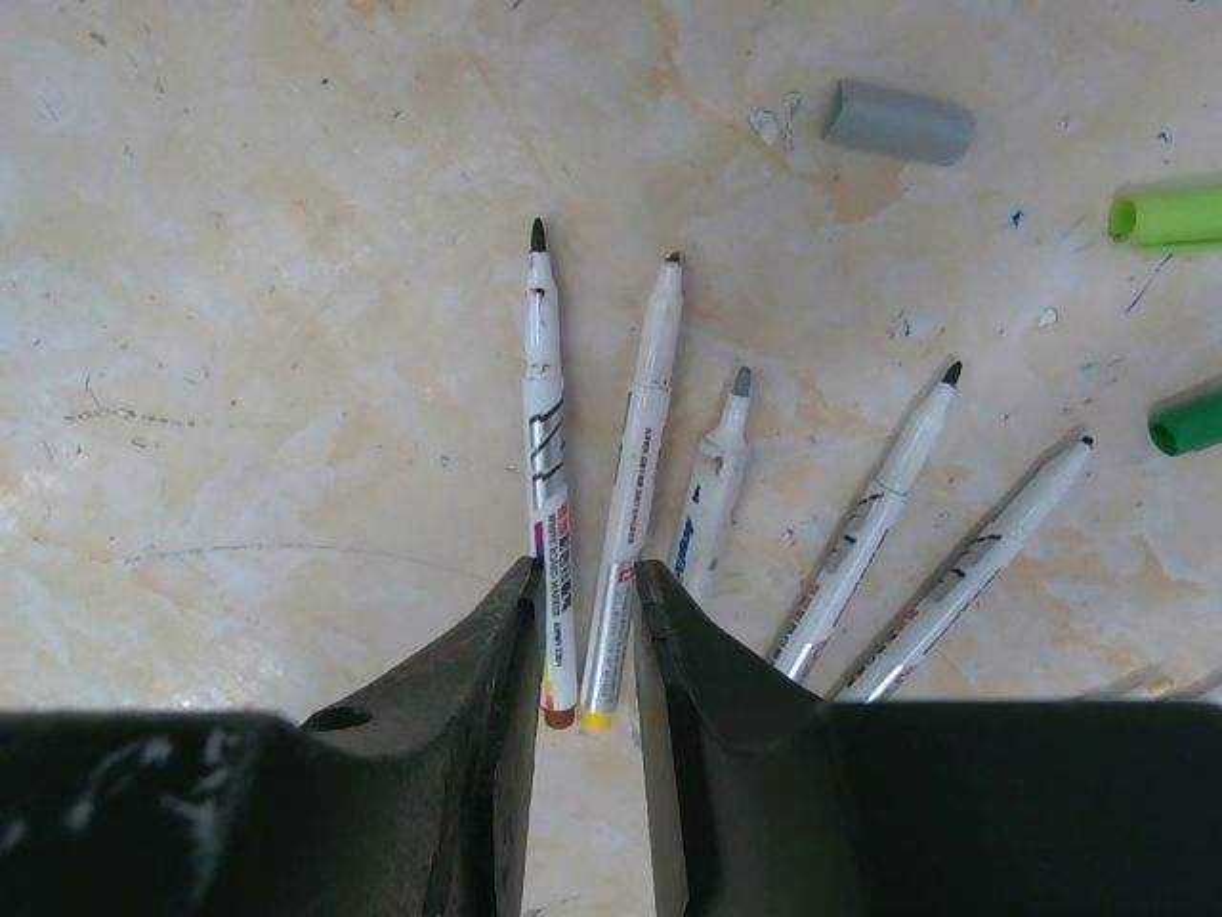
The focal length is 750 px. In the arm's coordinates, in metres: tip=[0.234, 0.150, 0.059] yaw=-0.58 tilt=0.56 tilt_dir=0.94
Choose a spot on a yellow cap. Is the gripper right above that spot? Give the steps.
Yellow cap: at (596, 725)
Spot straight below the gripper: (588, 485)
Offset right in the image: about 0.003 m
Offset up in the image: about -0.068 m
Image right, in the arm's axes = (cos(yaw), sin(yaw)) = (cos(-0.58), sin(-0.58)) = (0.836, -0.548)
Image up, in the arm's axes = (-sin(yaw), cos(yaw)) = (0.548, 0.836)
Move = offset right * image right + offset up * image up = 0.003 * (0.836, -0.548) + (-0.068) * (0.548, 0.836) = (-0.035, -0.058) m
Target = tip + move = (0.234, 0.150) + (-0.035, -0.058) = (0.199, 0.092) m
Length of the move = sqrt((-0.035)^2 + (-0.058)^2) = 0.068 m
Lined up (within 0.02 m)? 0.068 >= 0.02, so no
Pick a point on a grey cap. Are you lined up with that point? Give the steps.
Grey cap: at (888, 123)
Spot straight below the gripper: (588, 485)
Offset right in the image: about 0.063 m
Offset up in the image: about 0.086 m
Image right, in the arm's axes = (cos(yaw), sin(yaw)) = (cos(-0.58), sin(-0.58)) = (0.836, -0.548)
Image up, in the arm's axes = (-sin(yaw), cos(yaw)) = (0.548, 0.836)
Move = offset right * image right + offset up * image up = 0.063 * (0.836, -0.548) + 0.086 * (0.548, 0.836) = (0.100, 0.037) m
Target = tip + move = (0.234, 0.150) + (0.100, 0.037) = (0.334, 0.187) m
Length of the move = sqrt(0.100^2 + 0.037^2) = 0.107 m
Lined up (within 0.02 m)? 0.107 >= 0.02, so no
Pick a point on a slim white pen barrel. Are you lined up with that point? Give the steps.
Slim white pen barrel: at (905, 648)
Spot straight below the gripper: (588, 485)
Offset right in the image: about 0.087 m
Offset up in the image: about -0.043 m
Image right, in the arm's axes = (cos(yaw), sin(yaw)) = (cos(-0.58), sin(-0.58)) = (0.836, -0.548)
Image up, in the arm's axes = (-sin(yaw), cos(yaw)) = (0.548, 0.836)
Move = offset right * image right + offset up * image up = 0.087 * (0.836, -0.548) + (-0.043) * (0.548, 0.836) = (0.049, -0.084) m
Target = tip + move = (0.234, 0.150) + (0.049, -0.084) = (0.283, 0.066) m
Length of the move = sqrt(0.049^2 + (-0.084)^2) = 0.097 m
Lined up (within 0.02 m)? 0.097 >= 0.02, so no
